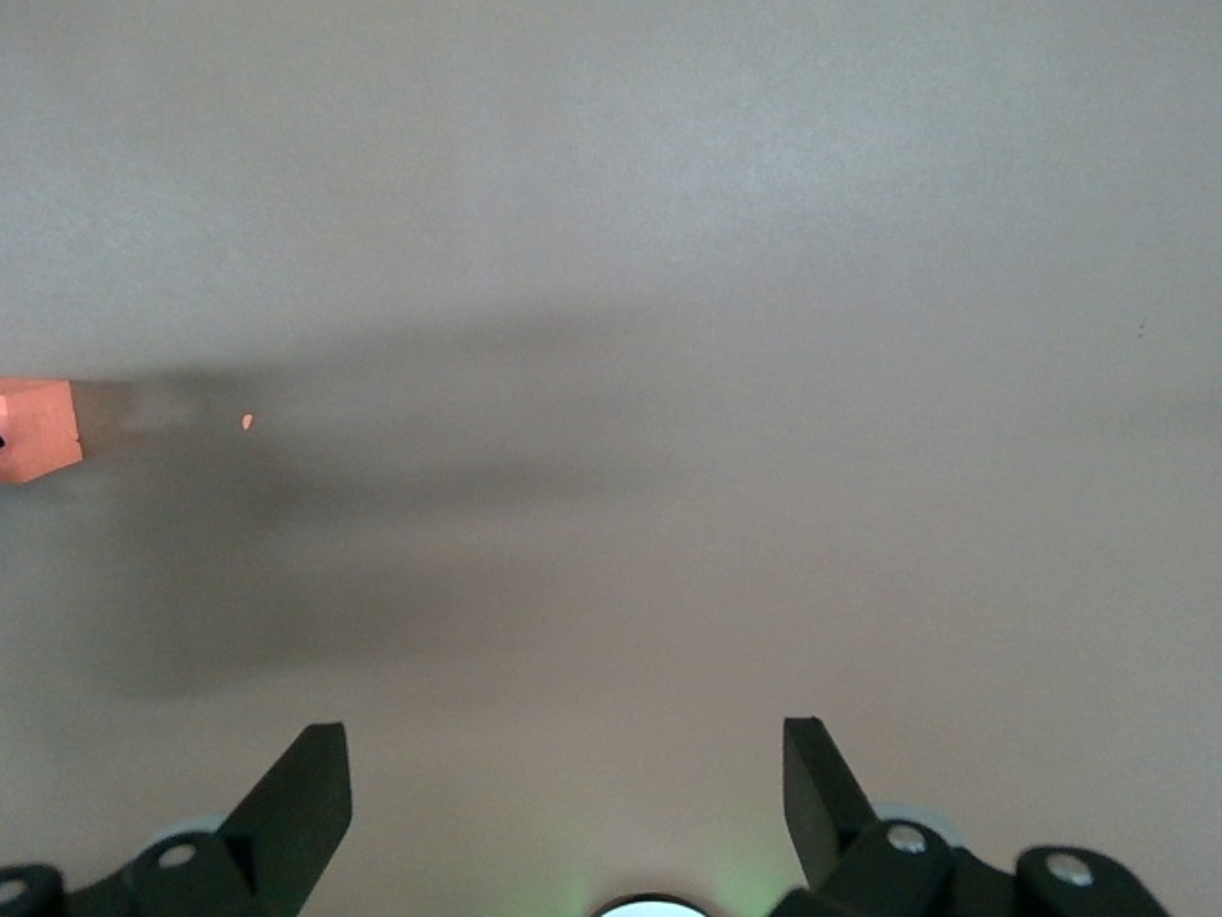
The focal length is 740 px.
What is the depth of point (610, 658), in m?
0.606
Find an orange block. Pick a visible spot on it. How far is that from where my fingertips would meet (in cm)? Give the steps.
Where the fingertips would meet: at (567, 730), depth ≈ 16.4 cm
Orange block: at (41, 434), depth ≈ 51.6 cm
Ahead = object depth - fingertip depth = 51.6 - 16.4 = 35.2 cm
Right of the fingertips ≈ -39.4 cm
Down from the fingertips ≈ -7.9 cm
Distance = sqrt(ahead^2 + right^2 + down^2) = sqrt(35.2^2 + (-39.4)^2 + (-7.9)^2) = 53.4 cm
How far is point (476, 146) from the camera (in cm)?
49.0
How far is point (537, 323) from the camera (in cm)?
52.5
